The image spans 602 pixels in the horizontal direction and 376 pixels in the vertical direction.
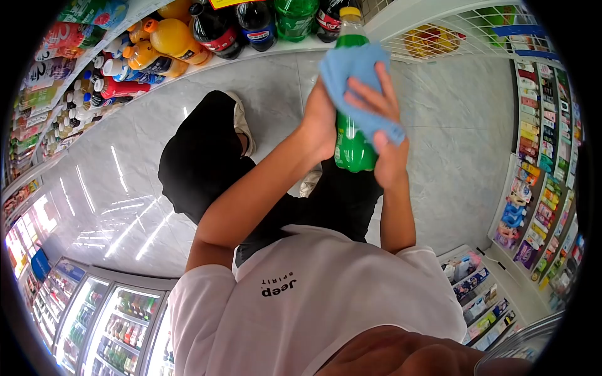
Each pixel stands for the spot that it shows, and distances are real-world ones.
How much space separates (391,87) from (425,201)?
3.394 ft

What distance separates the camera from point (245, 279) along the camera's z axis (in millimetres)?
251

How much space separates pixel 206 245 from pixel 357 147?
0.266m

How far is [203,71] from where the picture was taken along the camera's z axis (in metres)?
0.592

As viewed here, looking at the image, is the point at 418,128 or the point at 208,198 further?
the point at 418,128

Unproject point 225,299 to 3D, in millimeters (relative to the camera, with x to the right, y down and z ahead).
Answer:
(-89, 138, 202)

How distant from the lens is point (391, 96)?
0.194 m

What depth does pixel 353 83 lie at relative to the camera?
0.180m

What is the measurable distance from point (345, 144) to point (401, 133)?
82 mm

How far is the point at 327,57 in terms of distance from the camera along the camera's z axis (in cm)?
17.5

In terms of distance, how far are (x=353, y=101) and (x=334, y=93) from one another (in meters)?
0.022

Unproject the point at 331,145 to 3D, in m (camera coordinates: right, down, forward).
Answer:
(0.047, -0.061, 0.252)

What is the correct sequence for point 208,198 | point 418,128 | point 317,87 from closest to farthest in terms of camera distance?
point 317,87 < point 208,198 < point 418,128

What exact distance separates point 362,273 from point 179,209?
1.019 ft

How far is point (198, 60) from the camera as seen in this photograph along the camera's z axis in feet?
1.477

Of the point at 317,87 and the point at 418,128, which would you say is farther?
the point at 418,128

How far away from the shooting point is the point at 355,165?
250 millimetres

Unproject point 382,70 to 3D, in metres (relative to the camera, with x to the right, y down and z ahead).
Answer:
(0.100, -0.138, 0.175)

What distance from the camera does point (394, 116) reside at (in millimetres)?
198

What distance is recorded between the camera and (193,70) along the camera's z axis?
510mm

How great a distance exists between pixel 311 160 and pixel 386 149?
102 mm

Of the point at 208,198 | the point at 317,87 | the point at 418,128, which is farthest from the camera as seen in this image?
the point at 418,128
